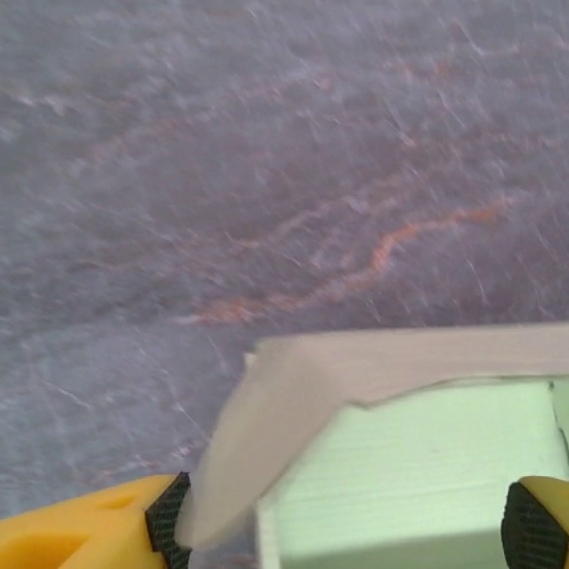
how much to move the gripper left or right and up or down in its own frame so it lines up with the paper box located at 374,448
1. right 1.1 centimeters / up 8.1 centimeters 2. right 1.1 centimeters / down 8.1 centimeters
2

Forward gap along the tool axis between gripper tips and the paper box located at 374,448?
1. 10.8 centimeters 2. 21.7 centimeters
1

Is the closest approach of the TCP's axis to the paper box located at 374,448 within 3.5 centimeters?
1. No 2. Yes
1

